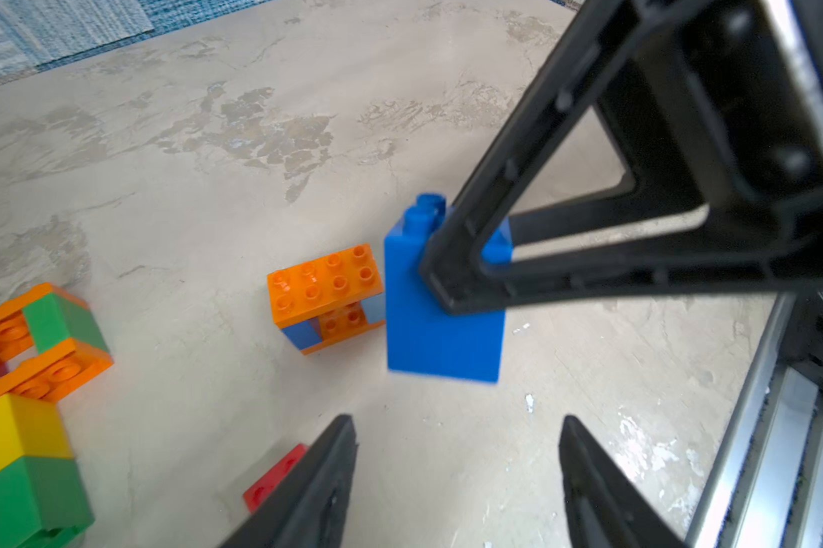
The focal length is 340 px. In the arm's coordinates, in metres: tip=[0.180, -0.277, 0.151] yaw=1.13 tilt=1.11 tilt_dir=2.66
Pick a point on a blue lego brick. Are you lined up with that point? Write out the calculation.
Blue lego brick: at (442, 344)
Spot straight below the gripper: (441, 473)
Error right in the image ≈ -0.005 m
Error up in the image ≈ 0.018 m
Image right, in the arm's axes = (cos(yaw), sin(yaw)) = (cos(1.13), sin(1.13)) = (0.427, 0.904)
Image up, in the arm's axes = (-sin(yaw), cos(yaw)) = (-0.904, 0.427)
Move = error right × image right + error up × image up = -0.005 × (0.427, 0.904) + 0.018 × (-0.904, 0.427) = (-0.018, 0.003) m
Target = tip + move = (0.180, -0.277) + (-0.018, 0.003) = (0.162, -0.274) m
Distance to move = √((-0.018)² + 0.003²) = 0.018 m
Lined up (within 0.02 m)? 0.018 < 0.02, so yes
